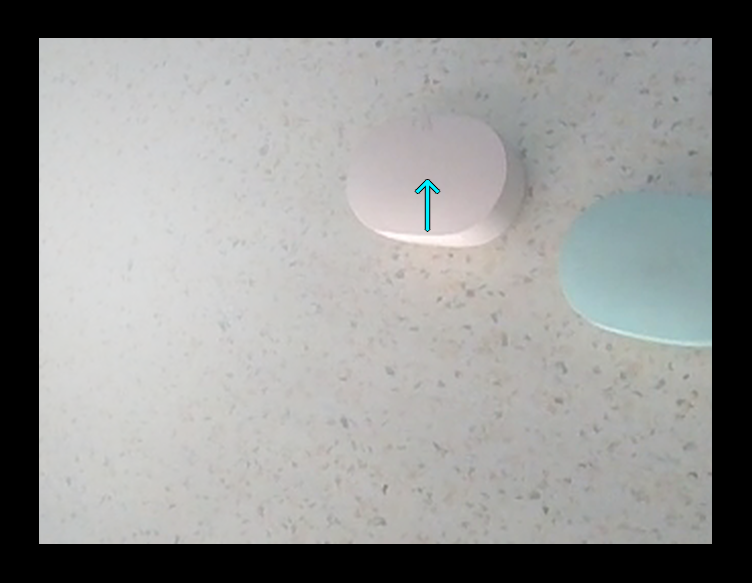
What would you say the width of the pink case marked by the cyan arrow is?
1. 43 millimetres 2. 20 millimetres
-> 1.
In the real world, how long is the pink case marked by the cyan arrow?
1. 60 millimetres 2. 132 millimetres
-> 1.
